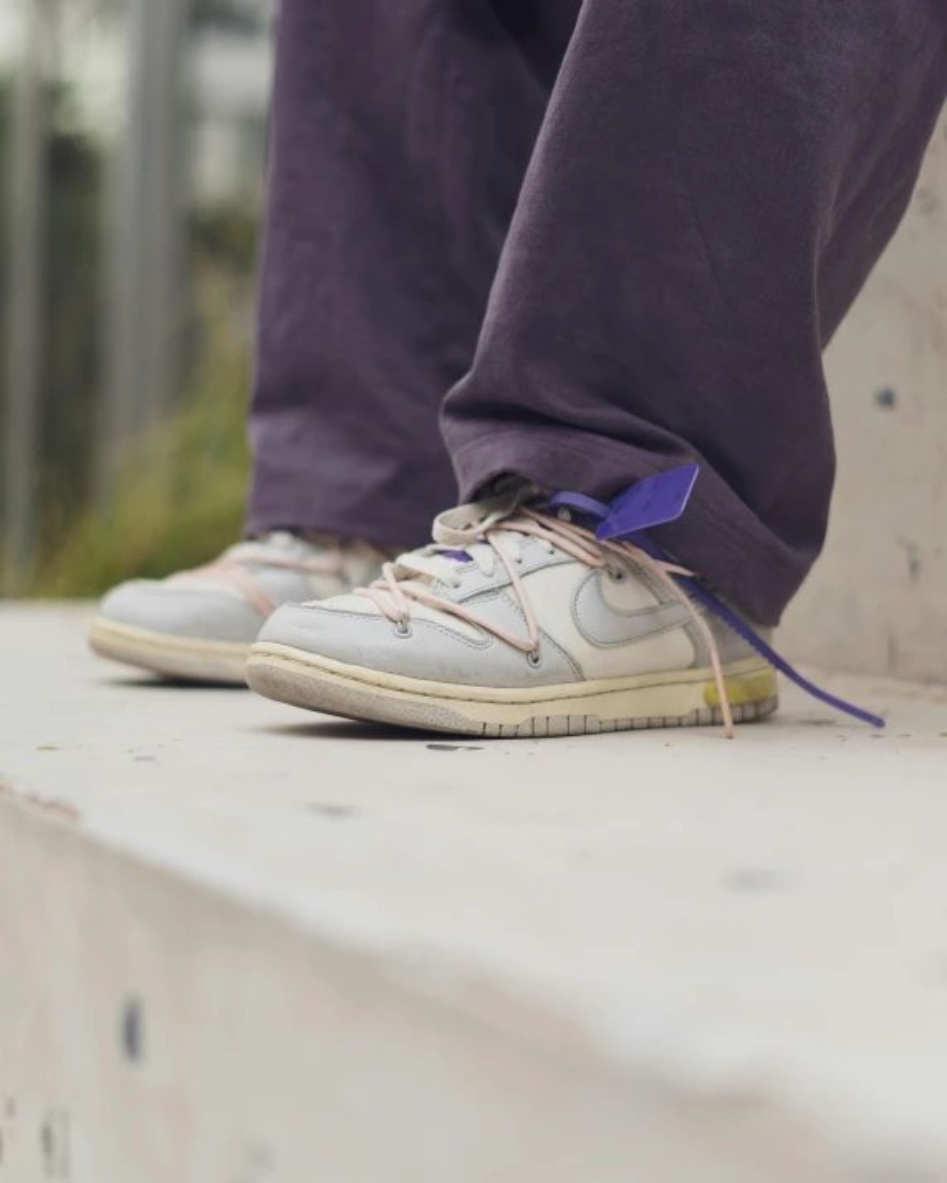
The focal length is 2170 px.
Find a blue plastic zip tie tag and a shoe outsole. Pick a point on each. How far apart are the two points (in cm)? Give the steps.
Blue plastic zip tie tag: pixel (649, 503), depth ≈ 114.0 cm
Shoe outsole: pixel (495, 718), depth ≈ 113.7 cm
Difference across the image ≈ 13.9 cm
Depth difference = 114.0 - 113.7 = 0.3 cm
Straight-line distance = sqrt(difference across the image^2 + depth difference^2) = sqrt(13.9^2 + 0.3^2) = 13.9 cm
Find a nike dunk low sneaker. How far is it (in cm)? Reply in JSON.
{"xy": [520, 637], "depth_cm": 114.7}
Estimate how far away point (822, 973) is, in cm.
75.7
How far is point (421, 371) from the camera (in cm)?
145.0
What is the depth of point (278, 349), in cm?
145.3
